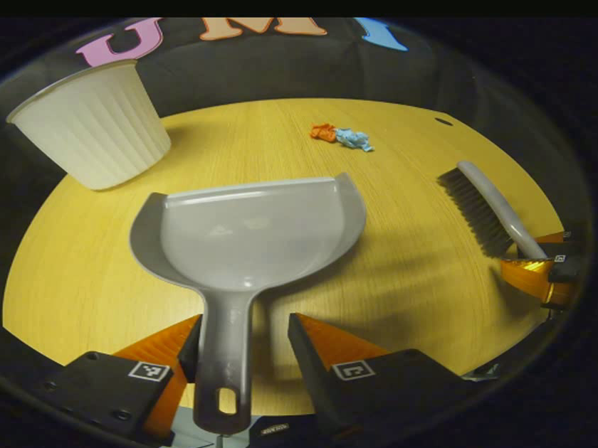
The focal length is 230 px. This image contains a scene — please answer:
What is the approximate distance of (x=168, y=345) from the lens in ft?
0.264

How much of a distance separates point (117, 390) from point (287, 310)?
4.91 inches

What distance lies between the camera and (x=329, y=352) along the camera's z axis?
0.088 metres

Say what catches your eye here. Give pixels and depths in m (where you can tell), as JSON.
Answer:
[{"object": "desk", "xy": [79, 292]}, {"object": "dustpan", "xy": [250, 232], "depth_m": 0.193}]

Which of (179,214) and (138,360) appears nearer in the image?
(138,360)

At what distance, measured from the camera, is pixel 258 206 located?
0.209 meters

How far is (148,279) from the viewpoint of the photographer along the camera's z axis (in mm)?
160

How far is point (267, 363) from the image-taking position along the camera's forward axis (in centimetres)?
12.5

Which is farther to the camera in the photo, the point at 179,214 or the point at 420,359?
the point at 179,214

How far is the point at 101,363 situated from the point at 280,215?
18.2 cm

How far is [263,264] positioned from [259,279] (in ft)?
0.050

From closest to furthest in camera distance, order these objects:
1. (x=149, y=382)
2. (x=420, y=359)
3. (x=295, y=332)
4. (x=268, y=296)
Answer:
1. (x=149, y=382)
2. (x=420, y=359)
3. (x=295, y=332)
4. (x=268, y=296)

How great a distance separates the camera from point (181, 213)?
20.2cm

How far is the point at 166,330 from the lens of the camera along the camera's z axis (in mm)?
94

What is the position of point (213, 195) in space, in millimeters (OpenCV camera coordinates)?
(-83, -33, 211)

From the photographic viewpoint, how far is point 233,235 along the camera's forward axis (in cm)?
19.0

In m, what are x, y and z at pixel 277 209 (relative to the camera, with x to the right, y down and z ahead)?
(-0.019, -0.015, 0.208)
